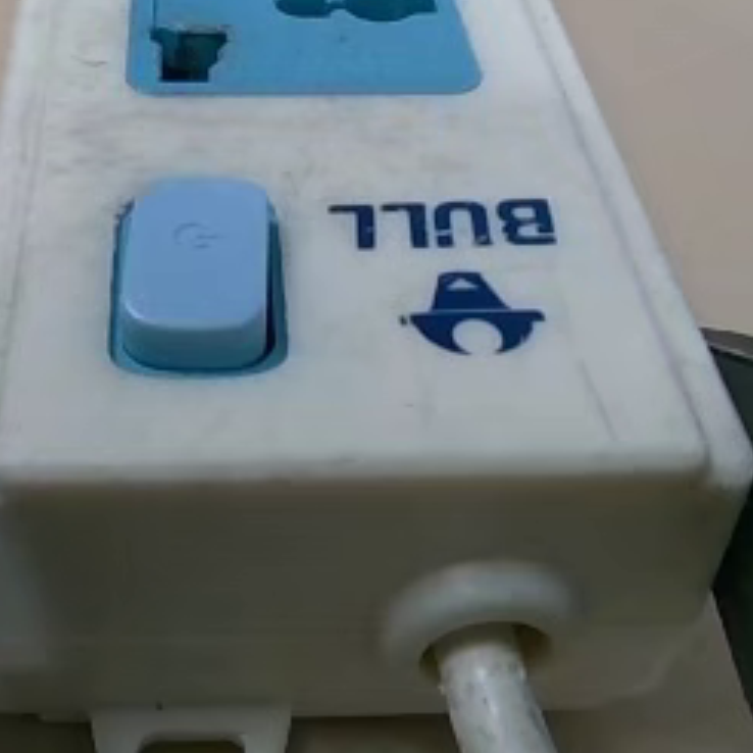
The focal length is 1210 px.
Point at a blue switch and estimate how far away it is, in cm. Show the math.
Position in the image: (197, 237)
Edge pixels: (117, 275), (270, 275)
Size in pixels = 270 - 117 = 153 px
True size ~ 1.0 cm
Distance from the camera = focal length * true size / size in pixels = 1210 * 1.0 / 153 = 7.9 cm
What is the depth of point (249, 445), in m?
0.076
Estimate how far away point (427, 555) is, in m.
0.080
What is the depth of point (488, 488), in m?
0.076
